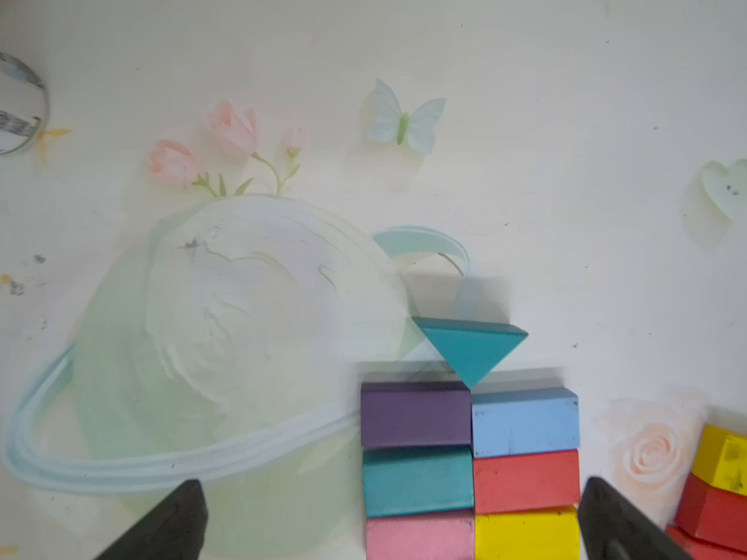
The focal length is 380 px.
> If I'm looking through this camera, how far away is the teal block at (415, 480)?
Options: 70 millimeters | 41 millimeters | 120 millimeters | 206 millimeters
206 millimeters
